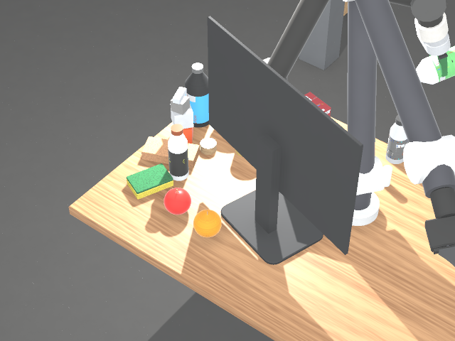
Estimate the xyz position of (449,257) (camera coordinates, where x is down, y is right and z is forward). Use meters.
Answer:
(0.163, 0.415, 1.721)

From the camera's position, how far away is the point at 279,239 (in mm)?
2187

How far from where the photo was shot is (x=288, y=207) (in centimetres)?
225.9

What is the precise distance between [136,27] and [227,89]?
200.7 cm

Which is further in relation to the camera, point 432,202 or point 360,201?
point 360,201

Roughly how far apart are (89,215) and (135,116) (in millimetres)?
1400

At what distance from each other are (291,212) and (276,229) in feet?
0.222

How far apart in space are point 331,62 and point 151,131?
0.838m

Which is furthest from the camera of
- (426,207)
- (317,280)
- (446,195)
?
(426,207)

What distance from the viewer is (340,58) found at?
3884 millimetres

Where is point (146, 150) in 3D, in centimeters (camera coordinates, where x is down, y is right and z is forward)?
(-5.0, -21.0, 237.7)

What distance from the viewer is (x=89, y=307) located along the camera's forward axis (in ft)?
9.690

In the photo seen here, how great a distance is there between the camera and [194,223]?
2.179 metres

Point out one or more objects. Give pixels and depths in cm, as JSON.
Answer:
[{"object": "bottle", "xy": [433, 68], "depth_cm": 229.0}]

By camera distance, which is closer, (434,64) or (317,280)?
(317,280)

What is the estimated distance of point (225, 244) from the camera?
2188mm

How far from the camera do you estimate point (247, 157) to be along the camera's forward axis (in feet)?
7.172

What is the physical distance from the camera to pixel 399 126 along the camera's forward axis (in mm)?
2308
